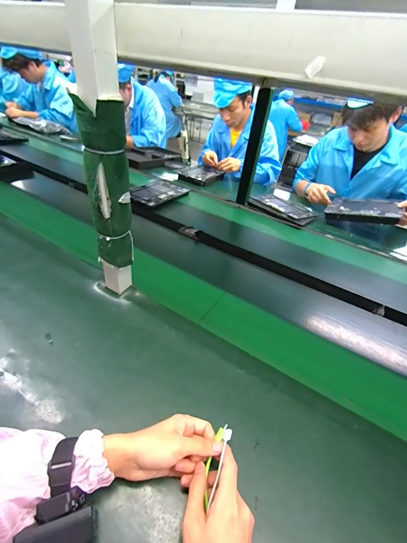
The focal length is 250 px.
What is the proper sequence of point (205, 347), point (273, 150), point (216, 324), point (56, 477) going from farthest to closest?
point (273, 150)
point (216, 324)
point (205, 347)
point (56, 477)

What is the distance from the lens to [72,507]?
26.0 cm

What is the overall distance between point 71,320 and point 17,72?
7.041 feet

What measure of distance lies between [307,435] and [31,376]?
43.9 cm

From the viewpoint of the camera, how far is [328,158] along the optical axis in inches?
47.01

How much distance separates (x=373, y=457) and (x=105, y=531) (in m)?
0.368

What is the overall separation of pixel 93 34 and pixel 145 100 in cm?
147.7

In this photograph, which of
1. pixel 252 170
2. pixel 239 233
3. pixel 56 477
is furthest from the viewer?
pixel 239 233

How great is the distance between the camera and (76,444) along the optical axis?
299 mm

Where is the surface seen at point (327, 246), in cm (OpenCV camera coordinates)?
(48.9, -9.9, 99.9)

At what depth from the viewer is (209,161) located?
1.326 m

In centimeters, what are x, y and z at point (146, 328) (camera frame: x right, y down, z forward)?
(-11.3, 11.3, 50.6)

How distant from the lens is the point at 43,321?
1.621 ft

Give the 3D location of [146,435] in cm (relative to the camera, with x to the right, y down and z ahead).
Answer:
(-7.0, 19.9, 30.8)

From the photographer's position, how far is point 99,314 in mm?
524

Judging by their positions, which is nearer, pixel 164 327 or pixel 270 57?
pixel 270 57

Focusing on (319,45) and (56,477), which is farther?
(56,477)

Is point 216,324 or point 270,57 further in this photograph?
point 216,324

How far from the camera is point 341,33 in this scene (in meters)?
0.221

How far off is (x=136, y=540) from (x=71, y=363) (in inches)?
10.11

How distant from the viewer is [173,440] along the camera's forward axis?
0.303 m

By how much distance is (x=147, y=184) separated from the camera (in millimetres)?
1083

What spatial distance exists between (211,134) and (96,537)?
5.333 feet
